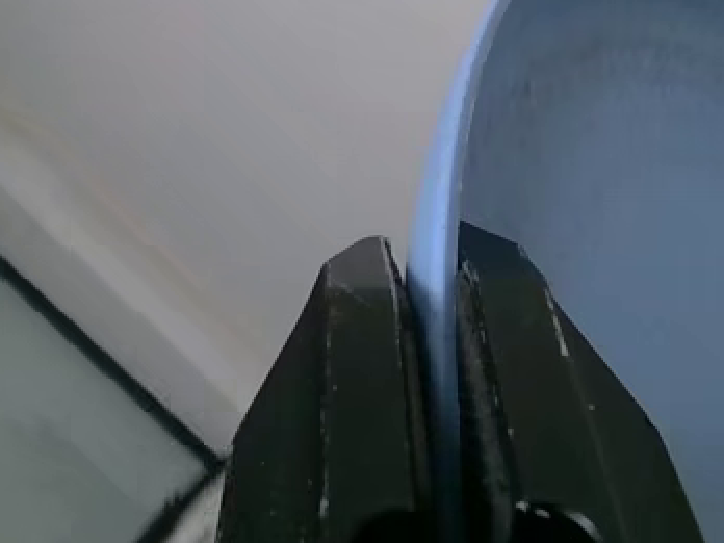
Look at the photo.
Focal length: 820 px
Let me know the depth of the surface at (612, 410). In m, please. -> 0.067 m
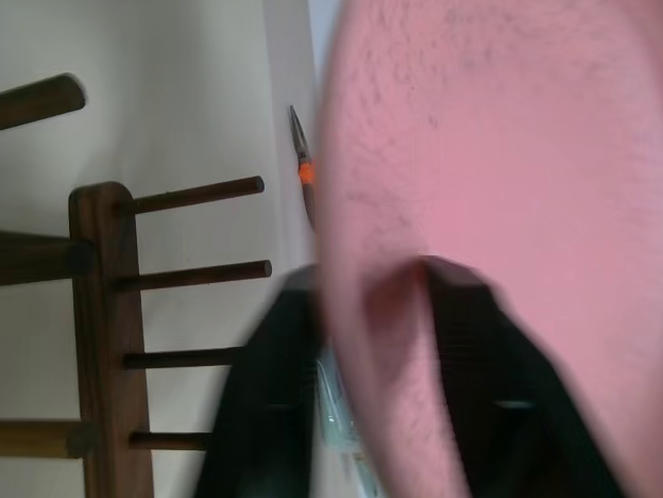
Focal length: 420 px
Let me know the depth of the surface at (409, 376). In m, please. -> 0.099 m
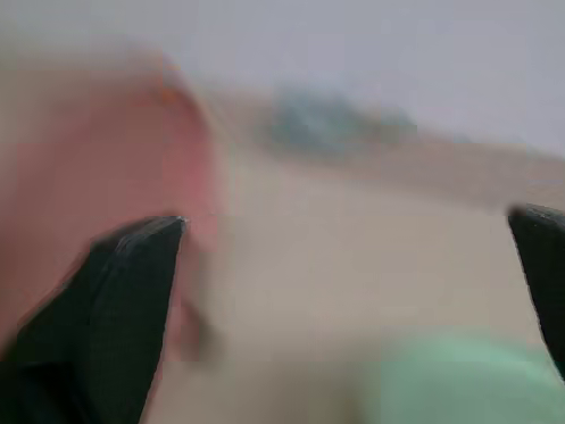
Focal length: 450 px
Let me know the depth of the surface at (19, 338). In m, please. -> 0.062 m
